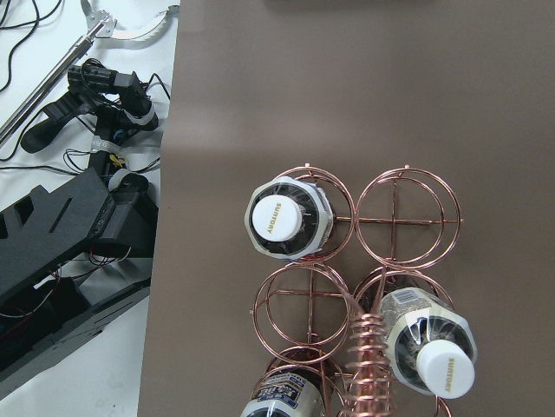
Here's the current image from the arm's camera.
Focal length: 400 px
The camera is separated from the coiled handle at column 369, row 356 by 25 centimetres.
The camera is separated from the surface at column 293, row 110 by 48 centimetres.
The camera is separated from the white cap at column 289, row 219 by 26 centimetres.
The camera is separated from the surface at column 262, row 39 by 49 centimetres.
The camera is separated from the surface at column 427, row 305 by 28 centimetres.
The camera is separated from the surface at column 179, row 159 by 50 centimetres.
